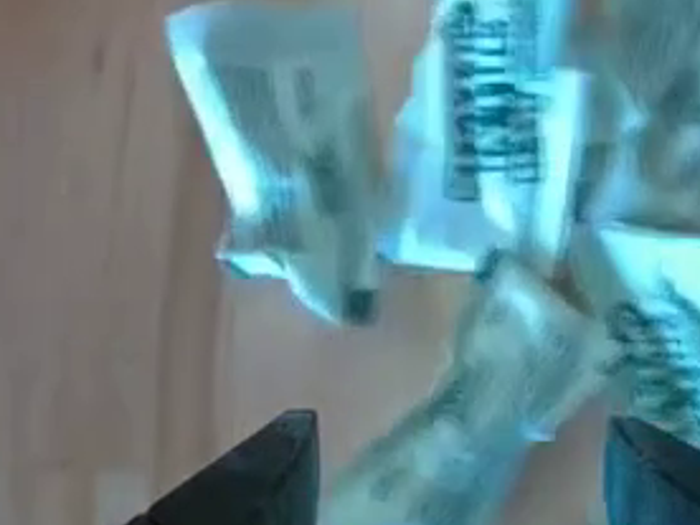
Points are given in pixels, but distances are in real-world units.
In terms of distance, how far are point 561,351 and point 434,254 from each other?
28 mm

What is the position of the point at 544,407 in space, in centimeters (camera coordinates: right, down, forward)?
(3.3, 2.5, 13.7)

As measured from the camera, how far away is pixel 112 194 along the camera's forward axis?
149 millimetres

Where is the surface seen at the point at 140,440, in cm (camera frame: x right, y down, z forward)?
(-3.6, 3.1, 14.2)

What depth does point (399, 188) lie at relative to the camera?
0.146 meters

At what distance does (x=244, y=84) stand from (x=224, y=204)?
0.069ft

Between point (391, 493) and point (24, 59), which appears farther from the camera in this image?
point (24, 59)

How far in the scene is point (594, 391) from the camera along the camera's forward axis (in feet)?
0.467

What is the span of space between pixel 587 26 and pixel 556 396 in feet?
0.214

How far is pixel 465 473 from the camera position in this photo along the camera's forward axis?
0.134 metres

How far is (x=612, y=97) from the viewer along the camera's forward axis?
144 millimetres

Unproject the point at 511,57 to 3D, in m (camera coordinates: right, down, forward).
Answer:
(0.027, -0.034, 0.140)

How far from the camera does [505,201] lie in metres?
0.145

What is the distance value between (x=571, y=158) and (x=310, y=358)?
0.057 metres

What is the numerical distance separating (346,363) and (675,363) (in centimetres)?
5.8

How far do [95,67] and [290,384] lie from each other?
67 millimetres

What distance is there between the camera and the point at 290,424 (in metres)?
0.103

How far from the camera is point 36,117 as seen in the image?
0.494 feet

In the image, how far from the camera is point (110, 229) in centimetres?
14.8
